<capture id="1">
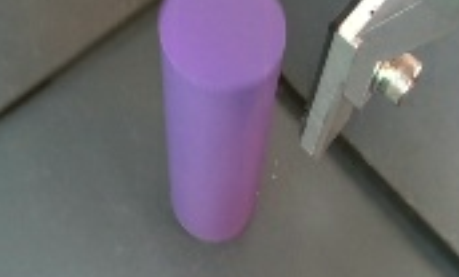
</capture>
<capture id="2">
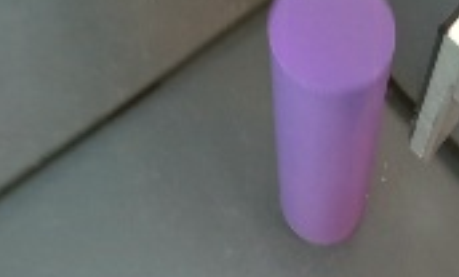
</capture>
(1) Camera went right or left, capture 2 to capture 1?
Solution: right
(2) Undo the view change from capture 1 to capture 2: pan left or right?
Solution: right
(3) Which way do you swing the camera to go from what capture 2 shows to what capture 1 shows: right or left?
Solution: right
